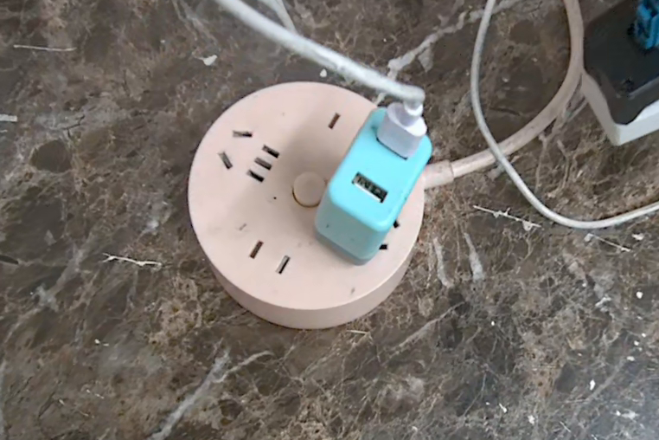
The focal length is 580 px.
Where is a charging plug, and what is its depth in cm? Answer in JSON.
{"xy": [375, 179], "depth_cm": 20.2}
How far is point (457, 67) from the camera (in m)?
0.31
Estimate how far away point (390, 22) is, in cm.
31.4
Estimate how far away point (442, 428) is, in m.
0.26
